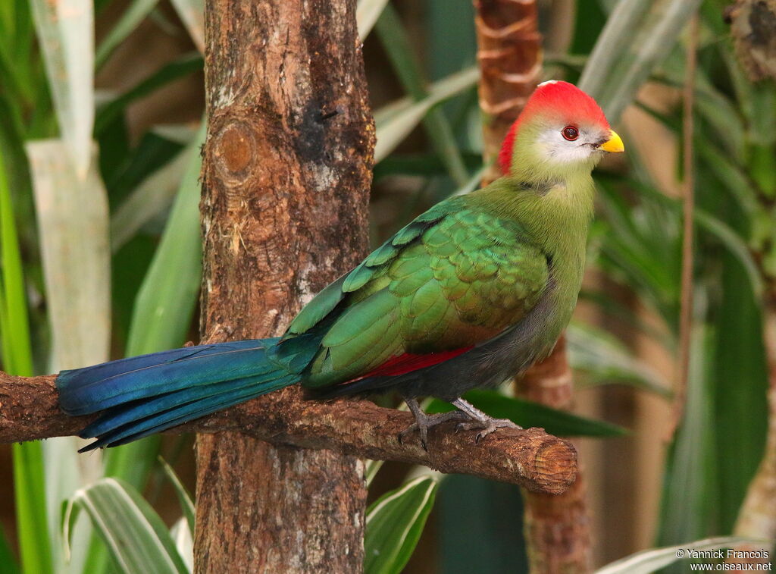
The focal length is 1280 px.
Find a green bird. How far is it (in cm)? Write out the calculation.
Position in the image: (406, 298)
Opposite edges: (88, 446), (619, 151)
Size in pixels = √((619 − 88)² + (446 − 151)²) = 607 px
True size ≈ 38.0 cm
Depth = focal length × true size ÷ size in pixels = 1280 × 38.0 ÷ 607 = 80.1 cm
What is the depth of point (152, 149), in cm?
118.4
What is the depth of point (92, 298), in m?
0.980
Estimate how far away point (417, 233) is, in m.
0.824
